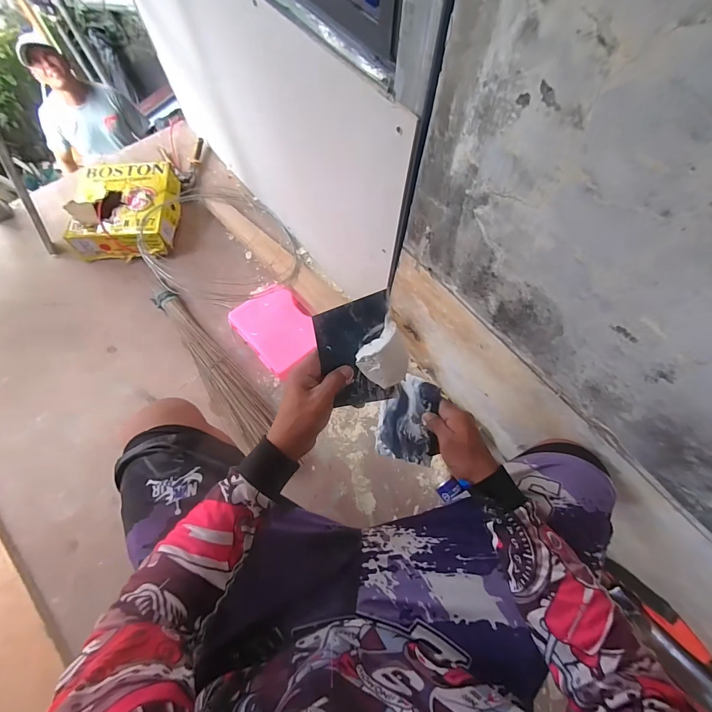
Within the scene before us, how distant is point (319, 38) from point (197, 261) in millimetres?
671

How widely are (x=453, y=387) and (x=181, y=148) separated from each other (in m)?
1.135

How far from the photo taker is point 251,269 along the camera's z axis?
960 mm

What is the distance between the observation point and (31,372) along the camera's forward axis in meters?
0.847

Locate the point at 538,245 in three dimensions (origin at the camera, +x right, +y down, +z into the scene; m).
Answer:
(0.199, -0.121, 0.378)

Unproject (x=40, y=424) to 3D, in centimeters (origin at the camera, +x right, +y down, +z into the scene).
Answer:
(-72.5, 15.8, 79.9)

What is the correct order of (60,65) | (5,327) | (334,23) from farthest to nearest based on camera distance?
(60,65) > (5,327) > (334,23)

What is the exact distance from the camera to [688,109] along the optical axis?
225mm

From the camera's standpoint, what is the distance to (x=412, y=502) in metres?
0.760

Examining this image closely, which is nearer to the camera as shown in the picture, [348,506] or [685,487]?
[685,487]

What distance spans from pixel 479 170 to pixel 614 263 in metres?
0.166

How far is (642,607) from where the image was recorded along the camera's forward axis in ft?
2.203

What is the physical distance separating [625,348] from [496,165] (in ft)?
0.788

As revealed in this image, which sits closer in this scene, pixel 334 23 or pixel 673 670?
pixel 334 23

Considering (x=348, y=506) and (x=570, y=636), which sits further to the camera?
(x=348, y=506)

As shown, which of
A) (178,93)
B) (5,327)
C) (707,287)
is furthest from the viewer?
(178,93)

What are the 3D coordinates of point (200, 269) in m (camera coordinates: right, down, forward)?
(-0.428, -0.237, 0.958)

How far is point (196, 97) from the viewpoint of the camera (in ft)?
3.124

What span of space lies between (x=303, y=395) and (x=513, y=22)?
376mm

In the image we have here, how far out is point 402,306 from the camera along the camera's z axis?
0.732 meters

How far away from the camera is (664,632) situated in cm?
66.3

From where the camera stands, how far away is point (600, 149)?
0.911 feet

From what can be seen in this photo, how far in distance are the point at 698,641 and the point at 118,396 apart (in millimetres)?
1286
